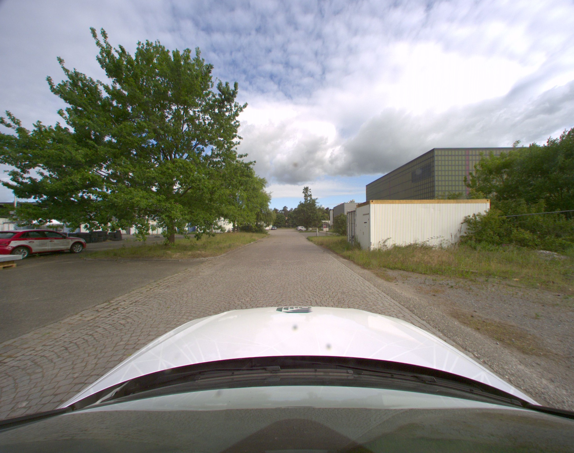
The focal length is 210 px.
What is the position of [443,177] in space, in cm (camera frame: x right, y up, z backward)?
(1773, 551, -2504)

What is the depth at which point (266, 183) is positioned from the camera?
104ft

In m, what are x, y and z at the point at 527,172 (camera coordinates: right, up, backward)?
(13.80, 3.06, -12.54)

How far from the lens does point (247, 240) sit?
21350 millimetres

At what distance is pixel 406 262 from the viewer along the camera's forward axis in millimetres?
7973

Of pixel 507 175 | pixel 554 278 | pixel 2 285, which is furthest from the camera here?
pixel 507 175

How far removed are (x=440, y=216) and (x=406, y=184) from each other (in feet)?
76.4

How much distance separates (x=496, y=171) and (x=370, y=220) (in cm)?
1169

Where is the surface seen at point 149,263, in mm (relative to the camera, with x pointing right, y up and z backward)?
(-6484, -1743, -9807)

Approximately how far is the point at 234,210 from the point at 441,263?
23.3 meters

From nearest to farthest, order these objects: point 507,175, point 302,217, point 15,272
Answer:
1. point 15,272
2. point 507,175
3. point 302,217

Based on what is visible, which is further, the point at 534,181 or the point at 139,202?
the point at 534,181

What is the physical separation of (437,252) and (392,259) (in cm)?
208

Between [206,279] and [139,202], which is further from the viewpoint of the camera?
[139,202]

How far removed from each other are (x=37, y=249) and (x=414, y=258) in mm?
17917

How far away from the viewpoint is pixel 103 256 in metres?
10.9

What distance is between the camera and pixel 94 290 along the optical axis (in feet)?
18.2

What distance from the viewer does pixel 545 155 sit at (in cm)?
1234

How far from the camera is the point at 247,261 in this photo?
34.1ft

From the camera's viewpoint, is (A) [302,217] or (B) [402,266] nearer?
(B) [402,266]

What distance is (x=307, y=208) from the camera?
6519 centimetres

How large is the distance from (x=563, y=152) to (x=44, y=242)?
27.7 metres

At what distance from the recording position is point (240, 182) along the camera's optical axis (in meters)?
11.7
